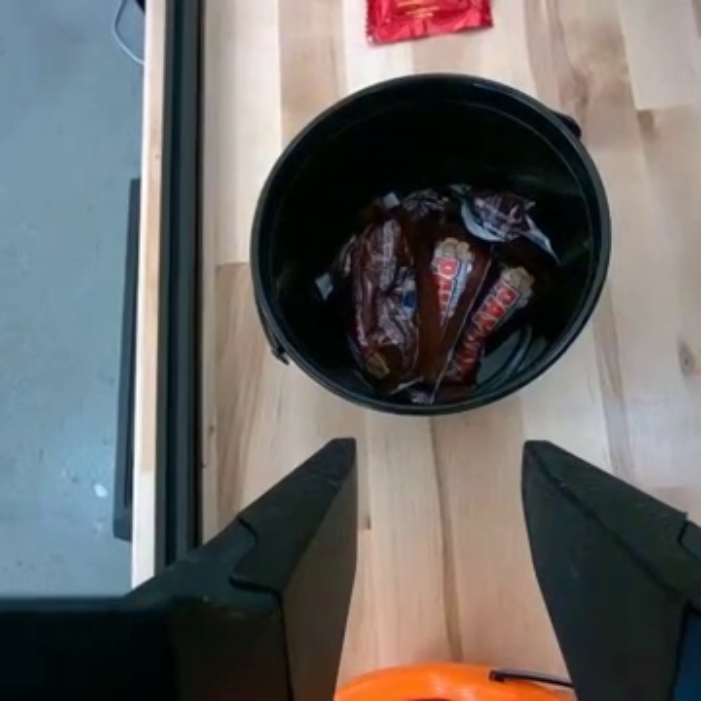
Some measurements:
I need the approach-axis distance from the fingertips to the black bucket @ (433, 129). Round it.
Approximately 22 centimeters.

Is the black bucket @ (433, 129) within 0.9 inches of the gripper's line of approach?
no

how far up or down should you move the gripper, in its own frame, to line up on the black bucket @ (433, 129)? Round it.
5 centimeters up.

